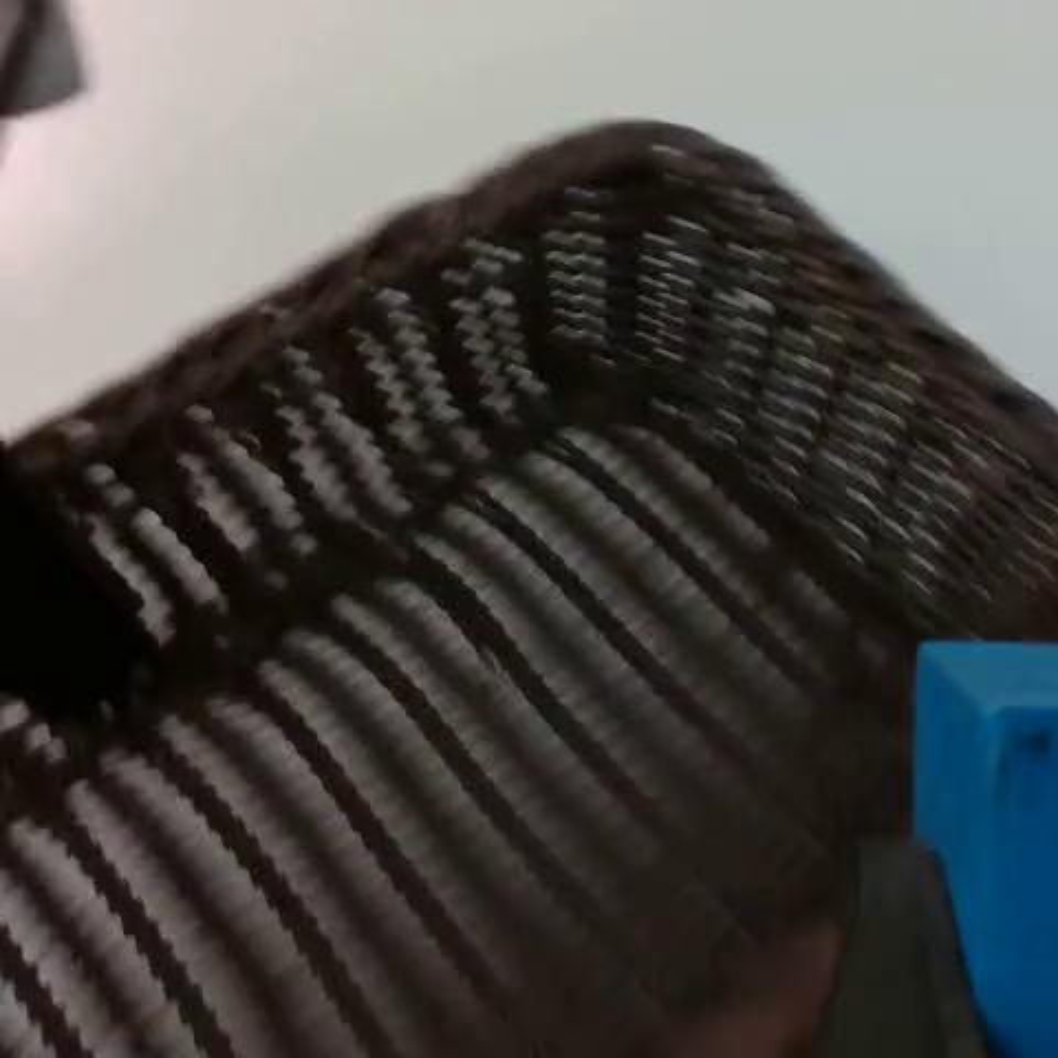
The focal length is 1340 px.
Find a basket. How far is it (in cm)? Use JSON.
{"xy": [545, 538], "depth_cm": 47.1}
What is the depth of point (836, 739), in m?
0.42
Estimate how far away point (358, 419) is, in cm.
45.0
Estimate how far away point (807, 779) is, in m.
0.42
